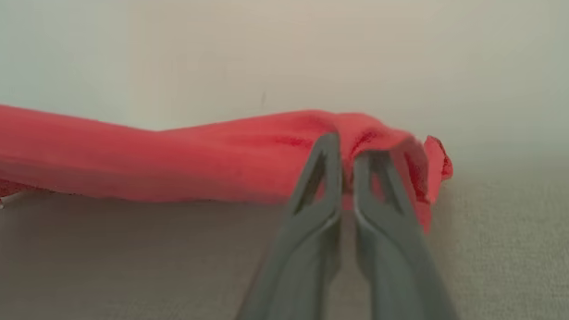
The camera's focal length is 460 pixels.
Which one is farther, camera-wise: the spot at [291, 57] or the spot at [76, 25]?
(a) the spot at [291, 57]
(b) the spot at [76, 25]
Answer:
b
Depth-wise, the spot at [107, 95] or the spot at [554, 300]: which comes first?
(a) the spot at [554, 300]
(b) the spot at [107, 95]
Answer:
a
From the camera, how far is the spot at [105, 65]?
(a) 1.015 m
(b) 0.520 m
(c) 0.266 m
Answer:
b
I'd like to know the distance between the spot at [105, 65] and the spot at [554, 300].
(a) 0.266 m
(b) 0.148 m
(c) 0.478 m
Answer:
c
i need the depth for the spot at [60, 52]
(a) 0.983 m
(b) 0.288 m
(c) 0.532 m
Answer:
c
